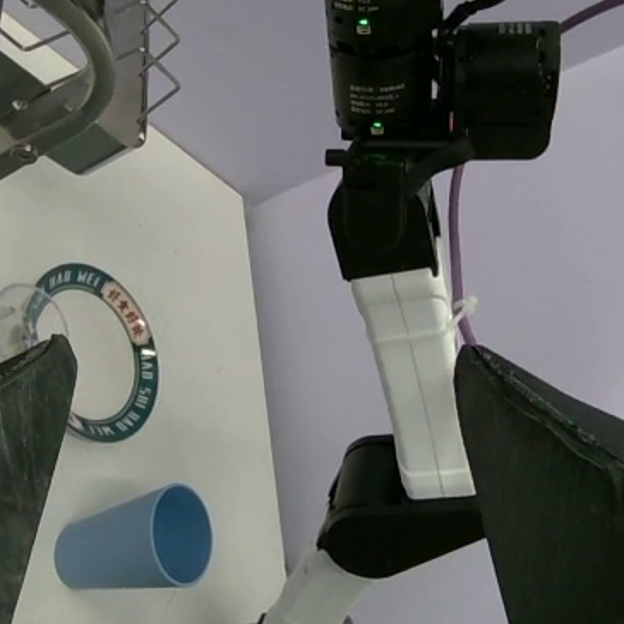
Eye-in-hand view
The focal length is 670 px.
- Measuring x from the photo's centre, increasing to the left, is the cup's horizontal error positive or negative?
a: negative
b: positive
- b
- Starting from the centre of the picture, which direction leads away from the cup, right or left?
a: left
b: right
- b
